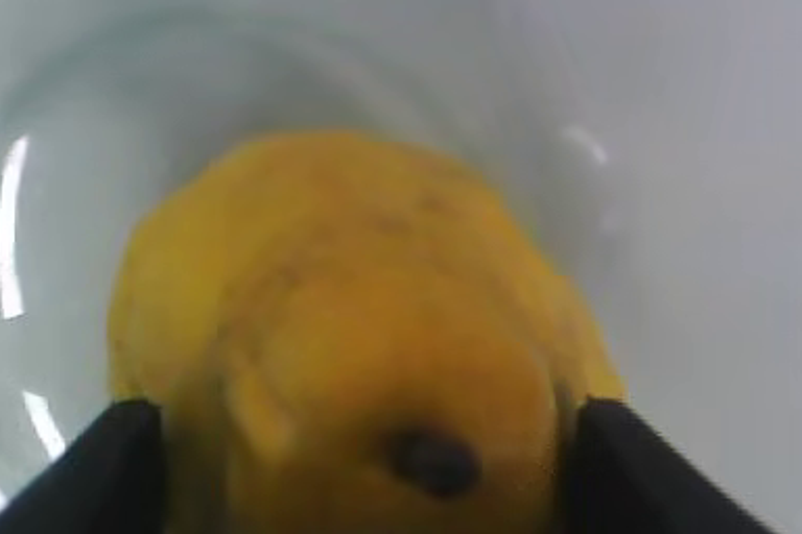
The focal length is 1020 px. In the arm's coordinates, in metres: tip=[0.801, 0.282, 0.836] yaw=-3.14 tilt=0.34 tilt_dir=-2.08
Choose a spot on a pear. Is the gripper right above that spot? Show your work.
Pear: pixel (360, 418)
Spot straight below the gripper: (368, 478)
Offset right in the image ≈ -0.004 m
Offset up in the image ≈ 0.012 m
Image right, in the arm's axes = (cos(yaw), sin(yaw)) = (cos(-3.14), sin(-3.14)) = (-1.000, -0.002)
Image up, in the arm's axes = (-sin(yaw), cos(yaw)) = (0.002, -1.000)
Move = offset right × image right + offset up × image up = -0.004 × (-1.000, -0.002) + 0.012 × (0.002, -1.000) = (0.004, -0.012) m
Target = tip + move = (0.801, 0.282) + (0.004, -0.012) = (0.805, 0.270) m
Distance to move = √(0.004² + (-0.012)²) = 0.013 m
Lined up (within 0.02 m)? 0.013 < 0.02, so yes
